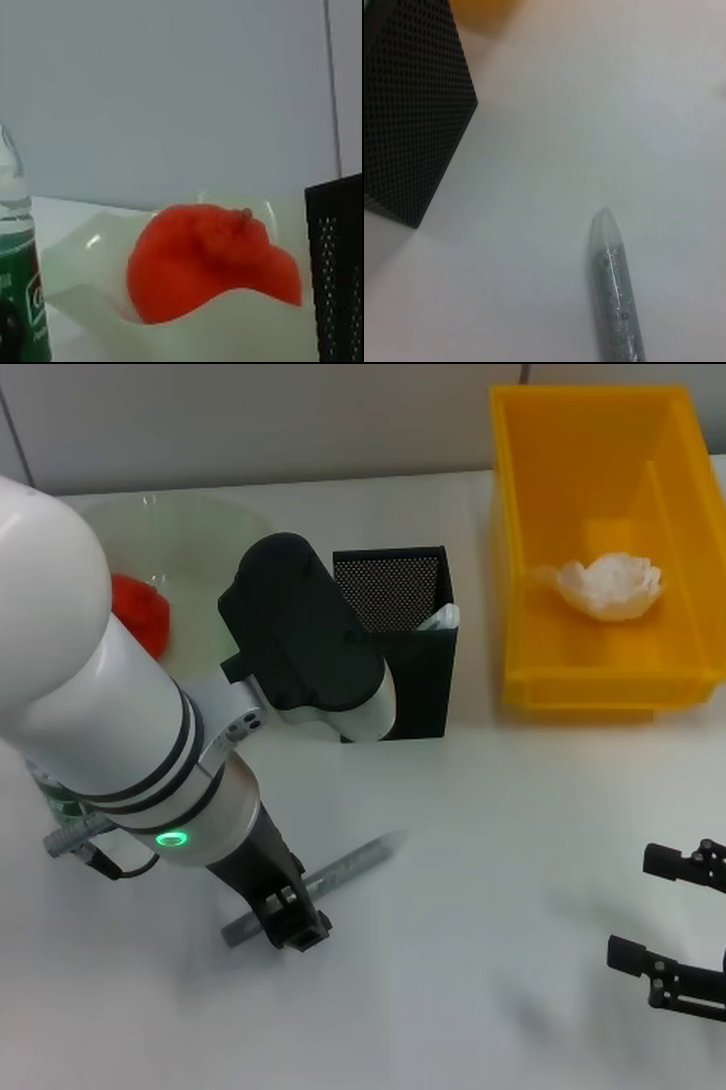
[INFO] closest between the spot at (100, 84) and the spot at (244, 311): The spot at (244, 311).
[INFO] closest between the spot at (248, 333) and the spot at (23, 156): The spot at (248, 333).
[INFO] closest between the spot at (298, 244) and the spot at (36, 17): The spot at (298, 244).
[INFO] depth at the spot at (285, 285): 54.5 cm.
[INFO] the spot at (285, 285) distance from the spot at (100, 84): 39.5 cm.
